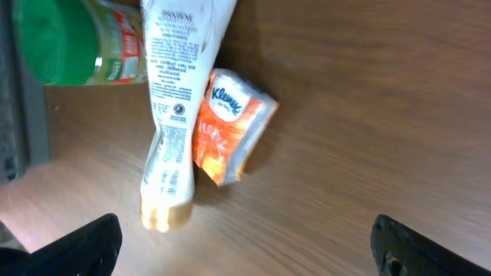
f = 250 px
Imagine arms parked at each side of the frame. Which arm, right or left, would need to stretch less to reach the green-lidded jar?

left

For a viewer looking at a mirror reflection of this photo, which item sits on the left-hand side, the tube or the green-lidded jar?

the tube

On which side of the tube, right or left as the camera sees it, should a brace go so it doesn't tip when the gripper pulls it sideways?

right

